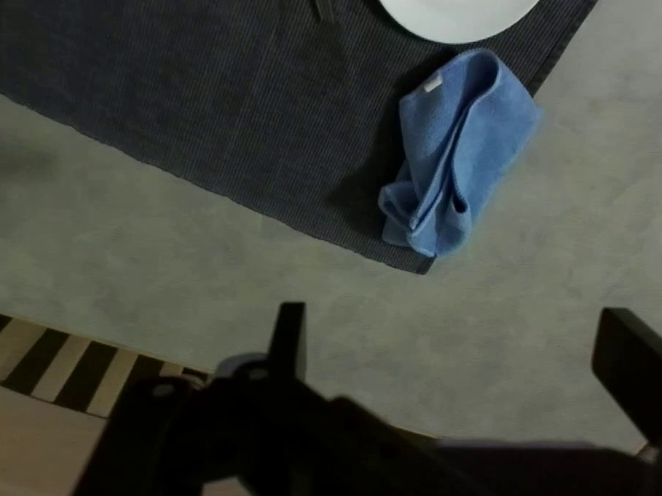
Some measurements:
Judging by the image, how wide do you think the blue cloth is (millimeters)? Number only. 96
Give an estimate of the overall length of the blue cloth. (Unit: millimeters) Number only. 182
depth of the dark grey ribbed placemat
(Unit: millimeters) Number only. 444
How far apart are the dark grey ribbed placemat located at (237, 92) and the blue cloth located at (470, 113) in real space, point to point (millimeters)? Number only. 191
